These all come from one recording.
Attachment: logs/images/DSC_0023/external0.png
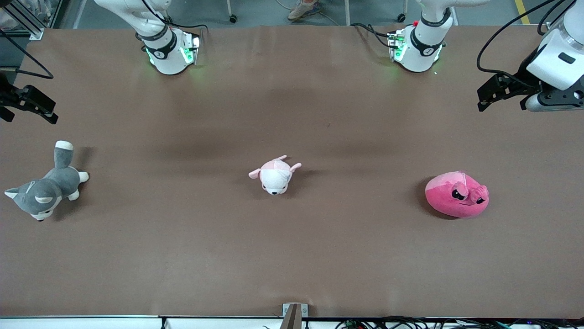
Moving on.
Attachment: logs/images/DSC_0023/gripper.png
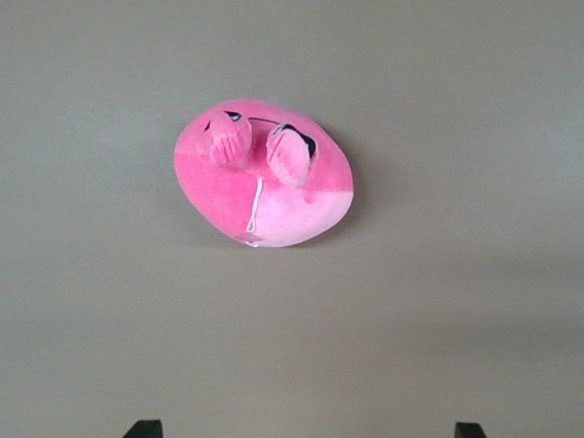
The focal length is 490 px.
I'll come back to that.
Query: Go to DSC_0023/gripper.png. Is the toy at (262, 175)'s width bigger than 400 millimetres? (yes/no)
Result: no
